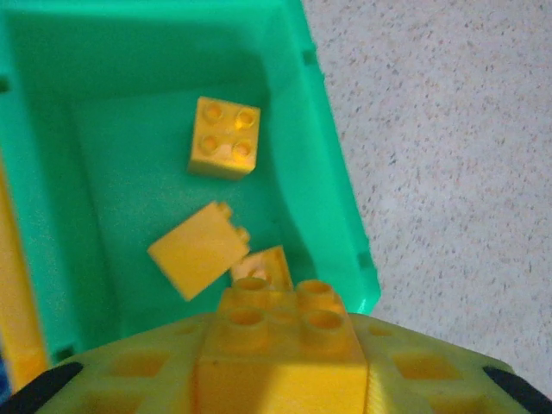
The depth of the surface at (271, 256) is 19.5cm.
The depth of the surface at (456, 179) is 26.1cm.
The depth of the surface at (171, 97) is 19.6cm.
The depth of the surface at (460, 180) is 26.2cm.
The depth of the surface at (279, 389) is 6.4cm.
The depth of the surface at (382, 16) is 25.5cm.
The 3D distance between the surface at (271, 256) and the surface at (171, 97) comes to 11.0cm.
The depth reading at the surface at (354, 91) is 24.0cm.
